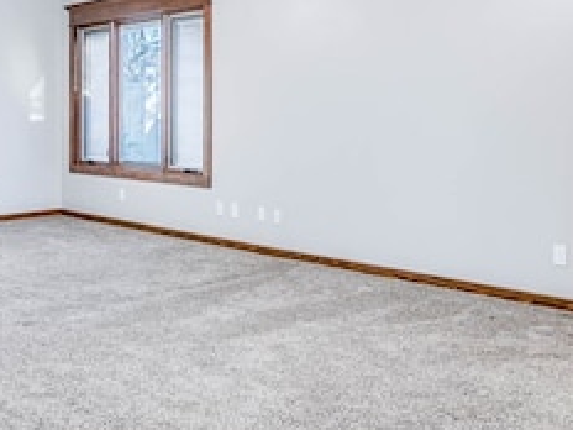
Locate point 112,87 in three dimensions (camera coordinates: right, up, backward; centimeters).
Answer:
(-188, 138, -843)

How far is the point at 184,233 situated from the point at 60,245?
1.15m

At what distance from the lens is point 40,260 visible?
6421mm

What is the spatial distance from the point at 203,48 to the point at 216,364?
4.09 meters

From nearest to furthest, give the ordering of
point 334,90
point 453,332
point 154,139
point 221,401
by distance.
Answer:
point 221,401
point 453,332
point 334,90
point 154,139

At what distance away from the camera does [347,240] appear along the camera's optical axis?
6200mm

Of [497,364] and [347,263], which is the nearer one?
[497,364]

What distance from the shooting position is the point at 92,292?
17.6 feet

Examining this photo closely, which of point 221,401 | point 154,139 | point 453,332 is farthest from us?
point 154,139

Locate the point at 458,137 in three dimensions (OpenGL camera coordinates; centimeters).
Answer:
(114, 53, -536)

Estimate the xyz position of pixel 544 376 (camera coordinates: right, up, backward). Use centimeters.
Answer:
(116, -71, -379)

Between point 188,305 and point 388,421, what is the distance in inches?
82.1

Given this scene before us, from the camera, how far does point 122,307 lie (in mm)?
4984

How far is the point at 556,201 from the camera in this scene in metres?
4.91

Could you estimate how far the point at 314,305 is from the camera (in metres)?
5.09

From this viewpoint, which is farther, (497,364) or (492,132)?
(492,132)

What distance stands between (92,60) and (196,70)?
1866 mm

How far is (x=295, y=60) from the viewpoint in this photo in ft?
21.1

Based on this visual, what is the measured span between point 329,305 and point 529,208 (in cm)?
138

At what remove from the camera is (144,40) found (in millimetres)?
8095

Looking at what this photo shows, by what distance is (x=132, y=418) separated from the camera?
324 cm

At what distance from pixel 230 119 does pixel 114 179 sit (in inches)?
77.4
